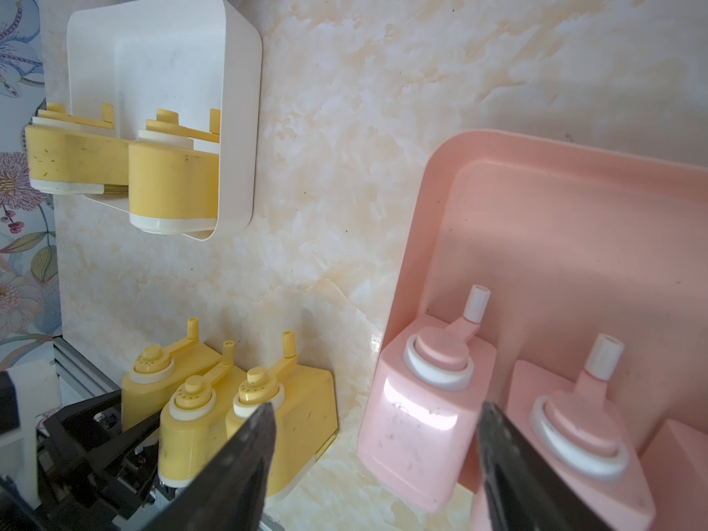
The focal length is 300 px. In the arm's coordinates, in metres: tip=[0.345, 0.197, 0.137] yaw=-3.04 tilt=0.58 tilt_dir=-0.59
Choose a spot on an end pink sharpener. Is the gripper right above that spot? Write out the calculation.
End pink sharpener: pixel (434, 366)
Spot straight below the gripper: (428, 357)
Gap right in the image ≈ 0.004 m
Gap up in the image ≈ -0.003 m
Image right, in the arm's axes = (cos(yaw), sin(yaw)) = (cos(-3.04), sin(-3.04)) = (-0.995, -0.101)
Image up, in the arm's axes = (-sin(yaw), cos(yaw)) = (0.101, -0.995)
Move = gap right * image right + gap up * image up = 0.004 * (-0.995, -0.101) + (-0.003) * (0.101, -0.995) = (-0.004, 0.003) m
New position = tip + move = (0.345, 0.197) + (-0.004, 0.003) = (0.341, 0.200) m
Distance to move = sqrt((-0.004)^2 + 0.003^2) = 0.005 m
Lined up (within 0.02 m)? 0.005 < 0.02, so yes
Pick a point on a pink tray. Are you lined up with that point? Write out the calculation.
Pink tray: pixel (656, 253)
Spot straight below the gripper: (428, 357)
Gap right in the image ≈ 0.099 m
Gap up in the image ≈ 0.046 m
Image right, in the arm's axes = (cos(yaw), sin(yaw)) = (cos(-3.04), sin(-3.04)) = (-0.995, -0.101)
Image up, in the arm's axes = (-sin(yaw), cos(yaw)) = (0.101, -0.995)
Move = gap right * image right + gap up * image up = 0.099 * (-0.995, -0.101) + 0.046 * (0.101, -0.995) = (-0.094, -0.056) m
New position = tip + move = (0.345, 0.197) + (-0.094, -0.056) = (0.251, 0.141) m
Distance to move = sqrt((-0.094)^2 + (-0.056)^2) = 0.109 m
Lined up (within 0.02 m)? 0.109 >= 0.02, so no
